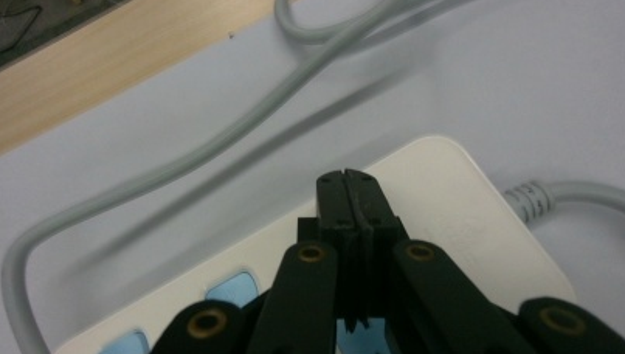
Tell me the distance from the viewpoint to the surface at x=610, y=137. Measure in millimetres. Around 131 millimetres
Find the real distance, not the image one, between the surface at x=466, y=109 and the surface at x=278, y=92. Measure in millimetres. Around 82 millimetres
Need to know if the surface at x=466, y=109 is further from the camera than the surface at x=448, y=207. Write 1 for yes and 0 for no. 1
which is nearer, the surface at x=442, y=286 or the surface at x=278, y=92 The surface at x=442, y=286
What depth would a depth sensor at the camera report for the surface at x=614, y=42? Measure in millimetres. Around 142 millimetres
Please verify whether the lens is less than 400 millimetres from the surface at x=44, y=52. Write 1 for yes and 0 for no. 1
